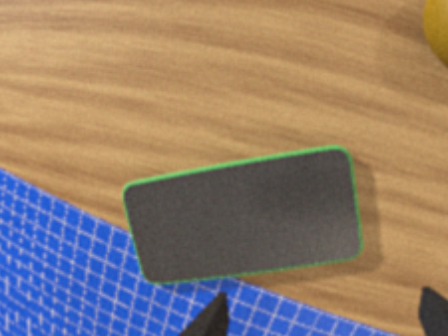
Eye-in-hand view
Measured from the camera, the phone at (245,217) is 21.4 cm away.
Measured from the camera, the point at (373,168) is 20.5 cm away.
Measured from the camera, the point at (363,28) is 19.8 cm away.
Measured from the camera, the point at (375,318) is 21.2 cm away.
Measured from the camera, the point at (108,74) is 23.6 cm away.
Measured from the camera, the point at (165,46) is 22.6 cm away.
